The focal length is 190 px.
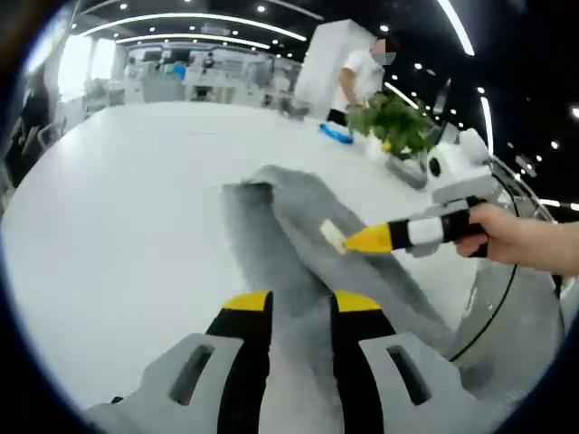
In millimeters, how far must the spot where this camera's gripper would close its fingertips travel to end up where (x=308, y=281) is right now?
65

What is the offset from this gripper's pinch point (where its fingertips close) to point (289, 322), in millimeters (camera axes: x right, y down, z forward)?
(-4, 46, 22)

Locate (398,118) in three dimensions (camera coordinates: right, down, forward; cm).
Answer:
(36.8, -33.2, 57.1)

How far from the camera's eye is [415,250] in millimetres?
158

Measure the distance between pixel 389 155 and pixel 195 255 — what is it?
2.413ft

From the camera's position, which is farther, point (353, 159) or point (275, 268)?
point (353, 159)

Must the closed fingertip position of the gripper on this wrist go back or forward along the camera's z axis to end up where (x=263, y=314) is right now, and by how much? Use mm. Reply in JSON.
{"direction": "back", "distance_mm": 43}

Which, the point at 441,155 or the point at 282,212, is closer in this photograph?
the point at 441,155

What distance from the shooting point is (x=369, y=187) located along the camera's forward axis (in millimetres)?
458

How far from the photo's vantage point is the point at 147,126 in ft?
1.391

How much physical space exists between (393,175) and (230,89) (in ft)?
8.540

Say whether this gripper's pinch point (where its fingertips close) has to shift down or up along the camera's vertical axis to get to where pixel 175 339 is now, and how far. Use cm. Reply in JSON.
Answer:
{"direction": "down", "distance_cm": 5.0}

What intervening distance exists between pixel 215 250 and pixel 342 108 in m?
1.614

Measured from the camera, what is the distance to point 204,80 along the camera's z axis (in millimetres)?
2127

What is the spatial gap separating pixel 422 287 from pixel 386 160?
60.2cm

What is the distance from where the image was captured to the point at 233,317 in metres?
0.078

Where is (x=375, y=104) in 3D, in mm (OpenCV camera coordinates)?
(315, -423, 638)

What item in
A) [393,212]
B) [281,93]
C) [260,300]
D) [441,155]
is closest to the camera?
[260,300]

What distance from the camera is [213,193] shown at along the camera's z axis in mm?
262

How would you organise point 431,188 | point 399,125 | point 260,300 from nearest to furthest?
point 260,300
point 399,125
point 431,188

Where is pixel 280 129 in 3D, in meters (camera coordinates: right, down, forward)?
(-0.061, -0.305, 0.682)

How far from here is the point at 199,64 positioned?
3.486 metres

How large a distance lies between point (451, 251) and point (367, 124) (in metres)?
0.533

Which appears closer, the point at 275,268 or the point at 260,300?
the point at 260,300

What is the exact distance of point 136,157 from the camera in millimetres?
276

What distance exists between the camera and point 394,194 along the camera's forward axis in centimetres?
48.3

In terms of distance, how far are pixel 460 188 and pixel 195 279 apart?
0.263m
